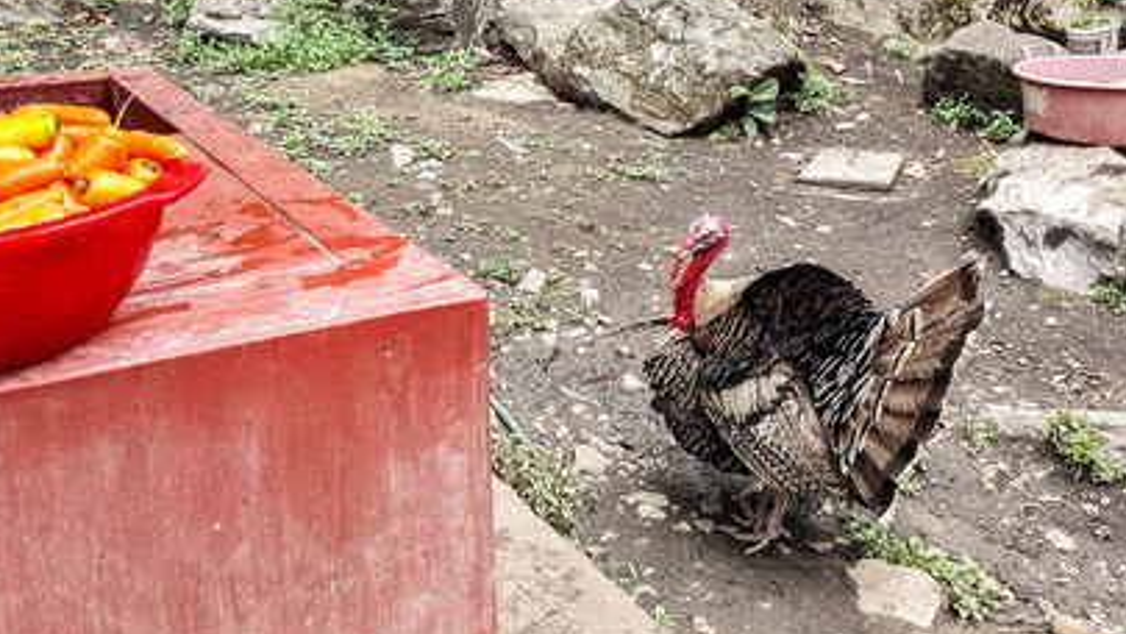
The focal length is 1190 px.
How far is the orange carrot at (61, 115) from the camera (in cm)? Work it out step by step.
Edge pixels: (9, 112), (112, 119)
Physical size ≈ 17.8 cm
Size in pixels = √((112 − 9)² + (119 − 112)²) = 103 px
Depth = focal length × physical size / size in pixels = 1190 × 17.8 / 103 = 205.7 cm
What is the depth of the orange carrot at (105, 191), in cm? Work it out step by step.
Edge pixels: (79, 202), (137, 177)
Physical size ≈ 8.6 cm
Size in pixels = √((137 − 79)² + (202 − 177)²) = 63 px
Depth = focal length × physical size / size in pixels = 1190 × 8.6 / 63 = 162.4 cm
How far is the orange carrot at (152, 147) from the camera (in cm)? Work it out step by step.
Edge pixels: (124, 143), (190, 153)
Physical size ≈ 10.5 cm
Size in pixels = √((190 − 124)² + (153 − 143)²) = 67 px
Depth = focal length × physical size / size in pixels = 1190 × 10.5 / 67 = 186.5 cm
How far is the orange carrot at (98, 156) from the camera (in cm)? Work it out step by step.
Edge pixels: (62, 170), (127, 153)
Physical size ≈ 9.8 cm
Size in pixels = √((127 − 62)² + (170 − 153)²) = 67 px
Depth = focal length × physical size / size in pixels = 1190 × 9.8 / 67 = 174.1 cm
